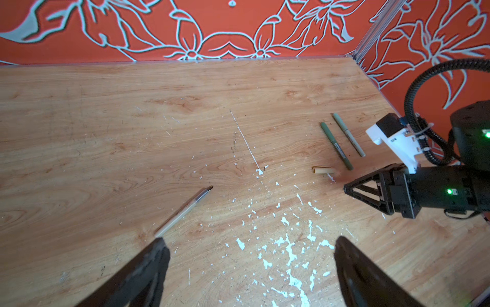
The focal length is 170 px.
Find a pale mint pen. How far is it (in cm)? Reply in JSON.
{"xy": [348, 134], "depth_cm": 48.5}
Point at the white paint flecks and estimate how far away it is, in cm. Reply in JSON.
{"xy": [286, 239], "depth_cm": 32.9}
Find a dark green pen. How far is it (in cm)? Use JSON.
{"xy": [336, 145], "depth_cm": 46.0}
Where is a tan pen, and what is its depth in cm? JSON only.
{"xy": [182, 211], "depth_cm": 30.7}
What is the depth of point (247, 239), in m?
0.316
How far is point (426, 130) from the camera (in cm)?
26.3
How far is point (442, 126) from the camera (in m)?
0.560
